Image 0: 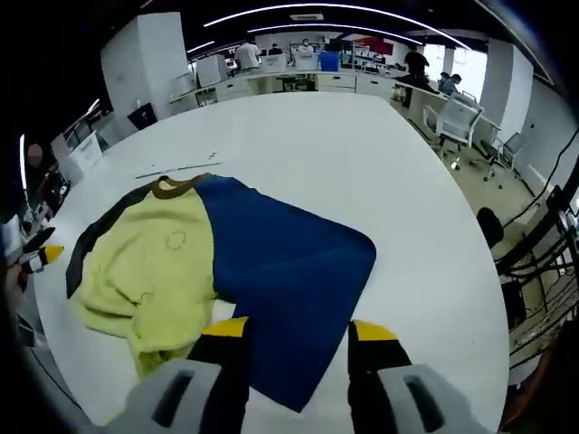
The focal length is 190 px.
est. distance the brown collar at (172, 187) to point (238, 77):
2.174 metres
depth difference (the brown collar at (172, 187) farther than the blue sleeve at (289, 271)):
0.106 metres
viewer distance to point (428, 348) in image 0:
0.122 metres
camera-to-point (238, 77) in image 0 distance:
1.560 metres
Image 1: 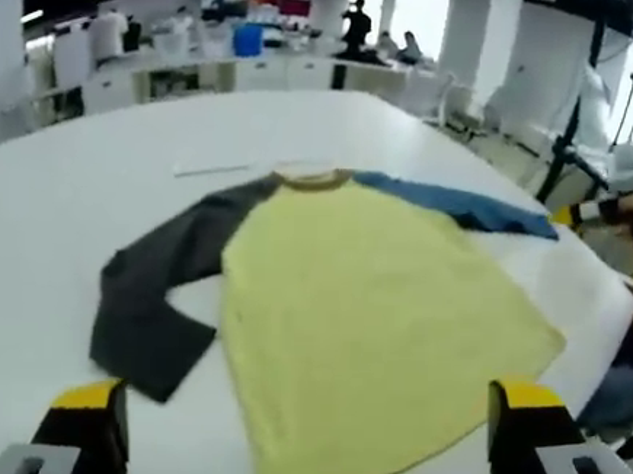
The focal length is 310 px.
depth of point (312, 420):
0.204 metres
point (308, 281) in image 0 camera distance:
0.164 metres
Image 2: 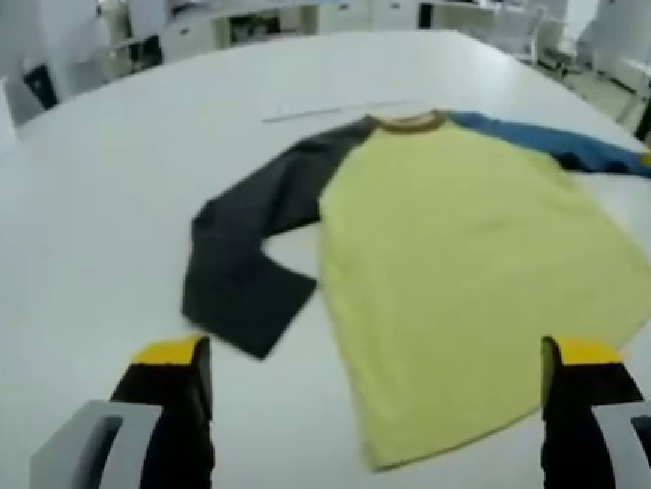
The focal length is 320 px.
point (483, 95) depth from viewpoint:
0.523 metres
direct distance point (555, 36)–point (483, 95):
3.241 metres
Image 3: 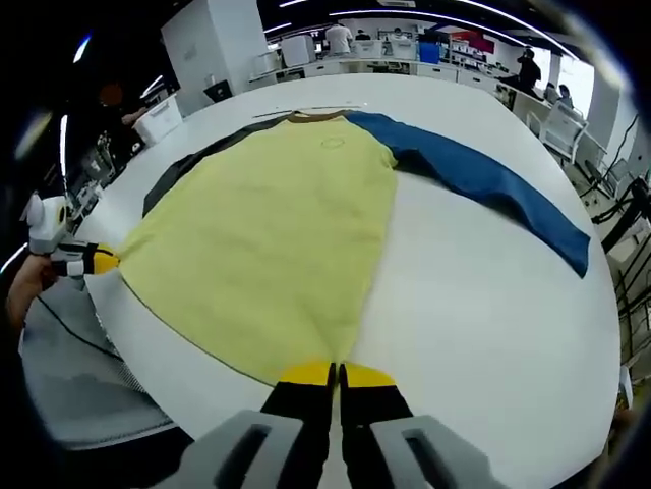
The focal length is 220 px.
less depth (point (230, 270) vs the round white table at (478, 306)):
The round white table at (478, 306)
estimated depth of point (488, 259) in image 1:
0.390 metres
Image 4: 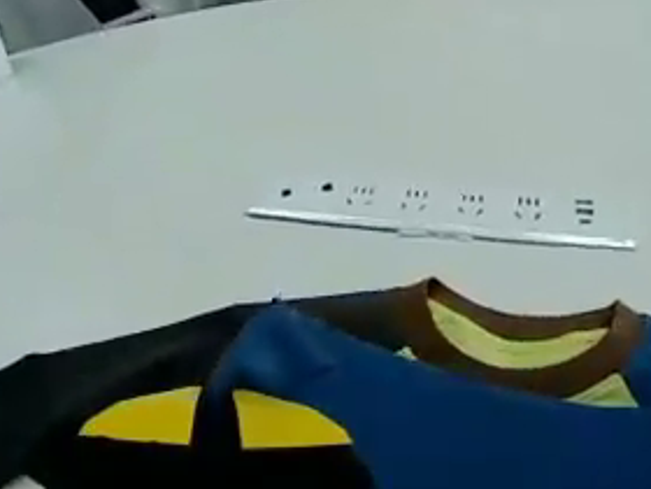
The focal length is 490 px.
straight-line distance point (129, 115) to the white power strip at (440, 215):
0.450 metres
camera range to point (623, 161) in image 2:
0.353 metres
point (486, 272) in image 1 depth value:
0.365 metres
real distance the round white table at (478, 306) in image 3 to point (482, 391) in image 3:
0.062 metres
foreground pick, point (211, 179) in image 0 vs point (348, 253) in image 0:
Point (348, 253) in image 0
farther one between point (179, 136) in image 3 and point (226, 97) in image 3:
Point (226, 97) in image 3
